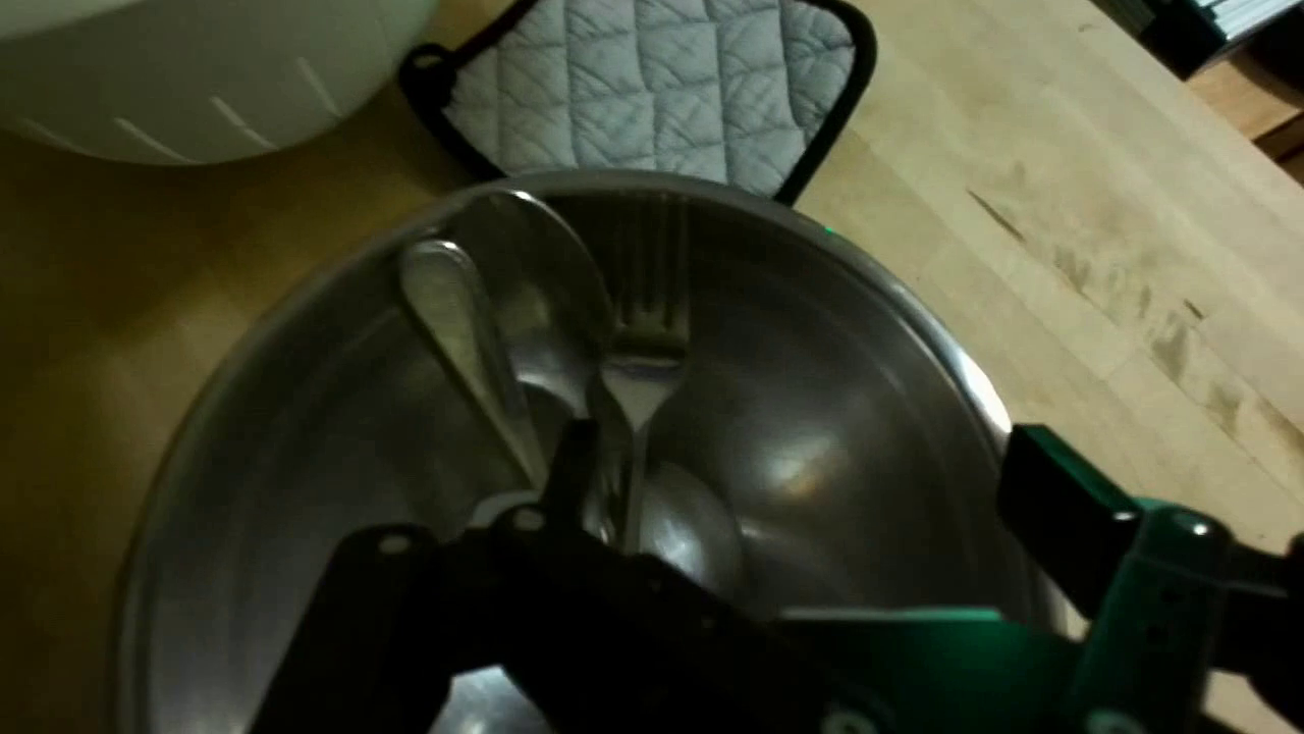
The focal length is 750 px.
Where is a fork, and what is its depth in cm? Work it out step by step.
Location: (640, 370)
Opposite edges: (599, 367), (683, 378)
Apparent size = √((683 − 599)² + (378 − 367)²) = 85 px
True size ≈ 2.5 cm
Distance from the camera = focal length × true size ÷ apparent size = 750 × 2.5 ÷ 85 = 22.1 cm
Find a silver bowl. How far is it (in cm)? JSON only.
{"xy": [835, 424], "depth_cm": 22.6}
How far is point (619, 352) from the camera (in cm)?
22.0
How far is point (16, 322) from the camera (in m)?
0.306
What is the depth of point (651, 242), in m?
0.212
